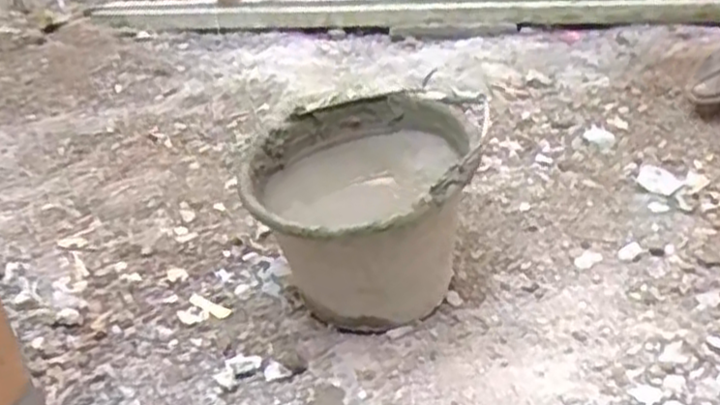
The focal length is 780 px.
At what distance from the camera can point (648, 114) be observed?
145.5 centimetres

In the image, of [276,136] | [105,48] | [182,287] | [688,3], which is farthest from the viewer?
[105,48]

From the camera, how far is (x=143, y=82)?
1825 mm

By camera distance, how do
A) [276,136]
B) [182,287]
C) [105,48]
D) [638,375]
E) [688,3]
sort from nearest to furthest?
[638,375] → [276,136] → [182,287] → [688,3] → [105,48]

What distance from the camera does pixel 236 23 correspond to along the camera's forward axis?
82.90 inches

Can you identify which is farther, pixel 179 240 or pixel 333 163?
pixel 179 240

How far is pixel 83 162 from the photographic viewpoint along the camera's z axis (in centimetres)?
150.5

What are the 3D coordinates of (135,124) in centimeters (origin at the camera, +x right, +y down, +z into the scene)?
(-46.9, -16.4, 163.0)

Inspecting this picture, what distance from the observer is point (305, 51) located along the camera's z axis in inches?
75.65

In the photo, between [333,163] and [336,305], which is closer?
[336,305]

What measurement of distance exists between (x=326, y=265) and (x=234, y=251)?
0.316 metres

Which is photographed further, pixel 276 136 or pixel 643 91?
pixel 643 91

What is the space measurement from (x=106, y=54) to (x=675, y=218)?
1.523 m

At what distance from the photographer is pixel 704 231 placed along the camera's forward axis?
112.0 centimetres

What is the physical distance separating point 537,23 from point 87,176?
3.641 feet

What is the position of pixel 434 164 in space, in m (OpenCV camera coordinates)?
(0.098, -0.050, 1.028)

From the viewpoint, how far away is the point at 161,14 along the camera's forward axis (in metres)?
2.185

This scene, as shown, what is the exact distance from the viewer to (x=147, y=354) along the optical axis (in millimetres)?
974

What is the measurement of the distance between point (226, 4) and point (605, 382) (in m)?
1.504

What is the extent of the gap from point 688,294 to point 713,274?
58mm

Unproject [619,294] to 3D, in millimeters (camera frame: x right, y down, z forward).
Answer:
(346, 122, 1028)

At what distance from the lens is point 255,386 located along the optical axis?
3.020 feet

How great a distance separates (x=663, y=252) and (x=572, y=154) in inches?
12.35
